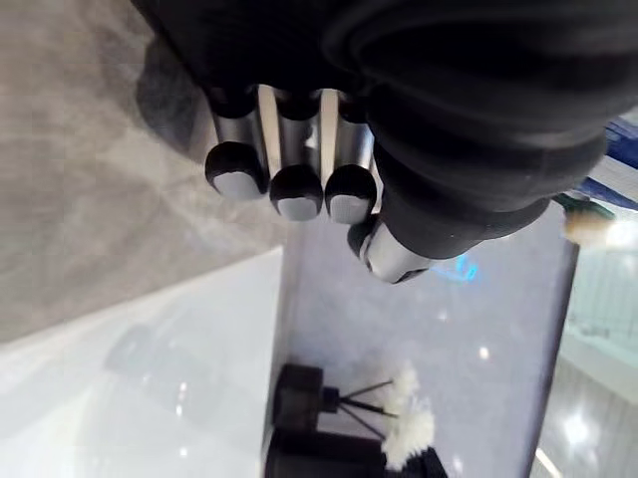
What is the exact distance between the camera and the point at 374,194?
0.337 feet

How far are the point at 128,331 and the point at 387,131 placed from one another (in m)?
0.201

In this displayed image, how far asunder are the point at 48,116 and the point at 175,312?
139mm

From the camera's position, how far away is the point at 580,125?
0.046 metres

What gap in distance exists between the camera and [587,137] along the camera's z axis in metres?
0.051

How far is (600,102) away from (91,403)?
10.45 inches

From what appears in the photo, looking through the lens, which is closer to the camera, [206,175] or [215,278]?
[206,175]

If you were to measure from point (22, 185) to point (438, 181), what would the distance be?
0.124 meters

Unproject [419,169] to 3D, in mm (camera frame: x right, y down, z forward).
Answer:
(19, -17, 63)

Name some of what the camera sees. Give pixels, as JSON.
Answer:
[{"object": "flower vase", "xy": [299, 396]}]

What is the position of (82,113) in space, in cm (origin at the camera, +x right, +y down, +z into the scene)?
(-7.9, -4.4, 9.6)

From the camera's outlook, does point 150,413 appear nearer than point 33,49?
No

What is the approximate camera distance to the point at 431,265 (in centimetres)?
9.8

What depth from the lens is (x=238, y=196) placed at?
11.6 cm

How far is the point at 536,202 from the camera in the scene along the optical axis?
0.065m

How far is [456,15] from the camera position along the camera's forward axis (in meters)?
0.043

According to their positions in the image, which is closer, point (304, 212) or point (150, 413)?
point (304, 212)

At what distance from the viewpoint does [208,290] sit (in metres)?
0.204
